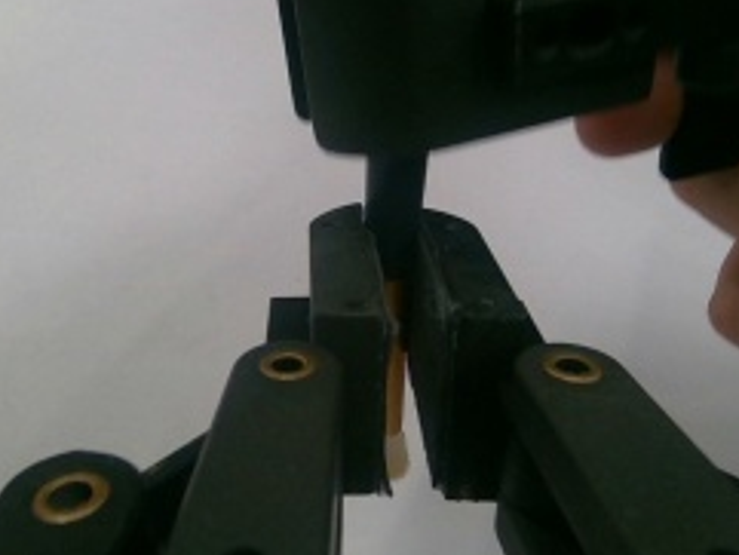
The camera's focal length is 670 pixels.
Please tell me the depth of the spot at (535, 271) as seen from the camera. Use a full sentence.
The depth of the spot at (535, 271) is 28 centimeters.
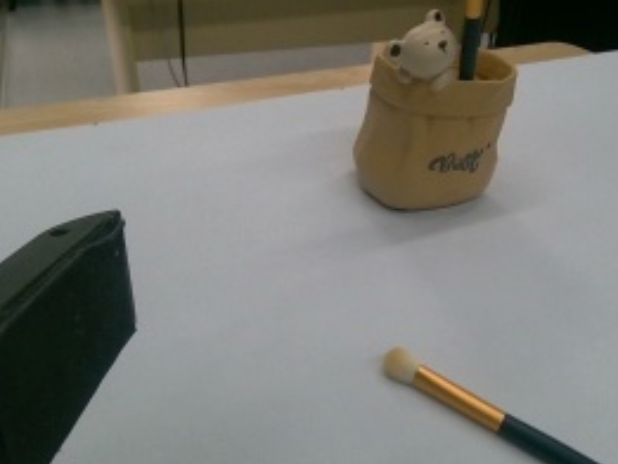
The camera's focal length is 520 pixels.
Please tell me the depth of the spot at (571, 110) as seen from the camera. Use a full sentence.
The depth of the spot at (571, 110) is 43 centimeters.
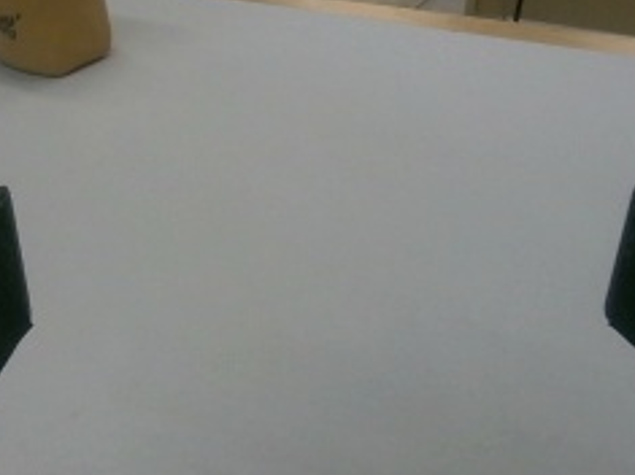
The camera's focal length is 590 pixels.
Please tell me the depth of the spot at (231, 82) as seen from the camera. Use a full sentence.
The depth of the spot at (231, 82) is 35 centimeters.
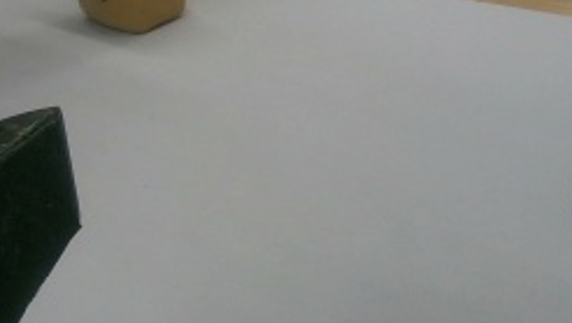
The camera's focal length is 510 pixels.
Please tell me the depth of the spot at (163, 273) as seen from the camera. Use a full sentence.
The depth of the spot at (163, 273) is 20 centimeters.
